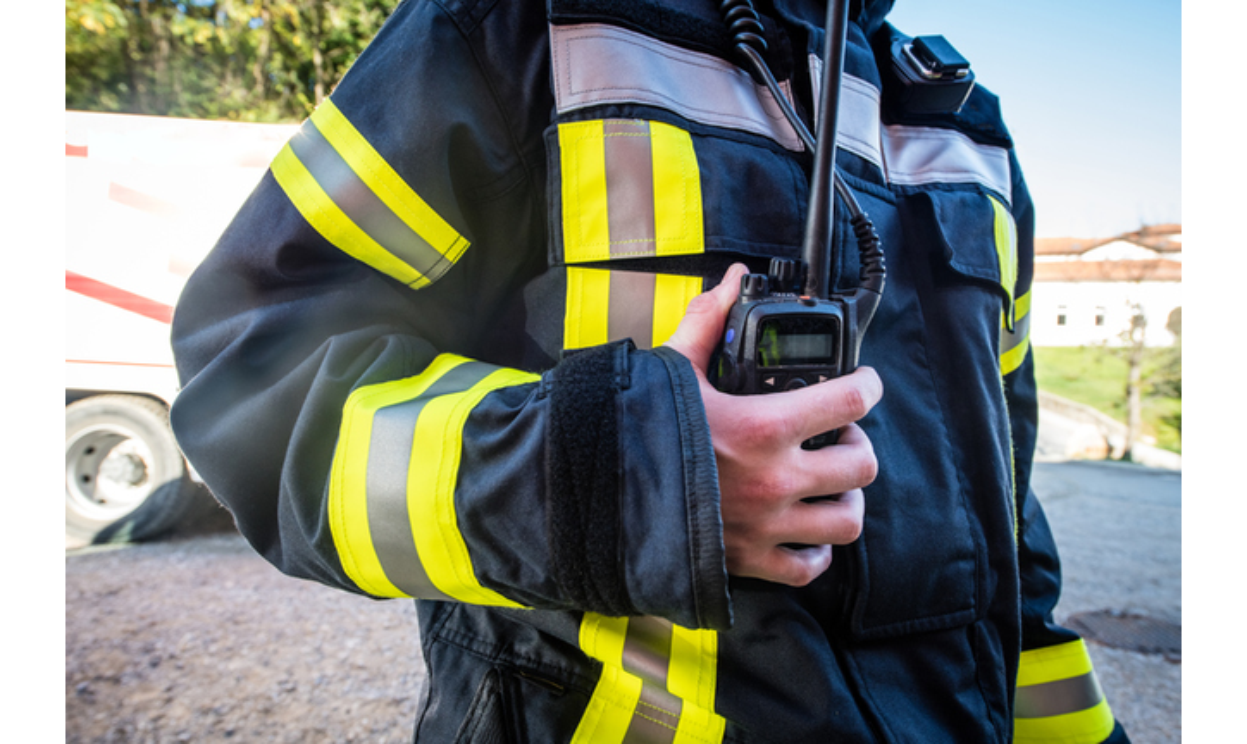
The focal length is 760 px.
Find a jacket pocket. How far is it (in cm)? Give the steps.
Pixel: (937, 421)
Edges: (920, 631), (951, 193)
Span in pixels = √((951 − 920)² + (631 − 193)²) = 439 px
Actual span ≈ 31.9 cm
Distance = focal length × actual span / span in pixels = 760 × 31.9 / 439 = 55.2 cm
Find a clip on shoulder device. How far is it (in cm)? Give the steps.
Pixel: (929, 76)
Edges: (893, 57), (968, 95)
Span in pixels = √((968 − 893)² + (95 − 57)²) = 84 px
Actual span ≈ 6.7 cm
Distance = focal length × actual span / span in pixels = 760 × 6.7 / 84 = 60.6 cm
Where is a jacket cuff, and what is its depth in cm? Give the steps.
Pixel: (632, 489)
Edges: (605, 345), (657, 613)
Span in pixels = √((657 − 605)² + (613 − 345)²) = 273 px
Actual span ≈ 14.2 cm
Distance = focal length × actual span / span in pixels = 760 × 14.2 / 273 = 39.5 cm
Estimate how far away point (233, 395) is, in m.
0.45
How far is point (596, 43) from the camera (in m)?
0.47
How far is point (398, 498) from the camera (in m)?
0.42
